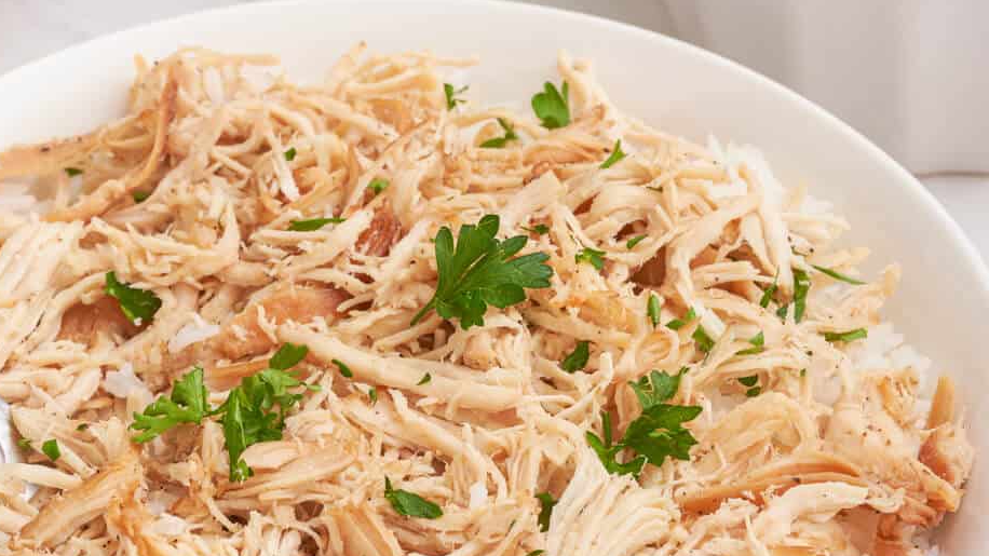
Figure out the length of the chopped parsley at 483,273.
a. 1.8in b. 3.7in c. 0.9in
c. 0.9in
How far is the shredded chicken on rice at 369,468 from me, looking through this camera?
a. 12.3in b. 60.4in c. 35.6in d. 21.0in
d. 21.0in
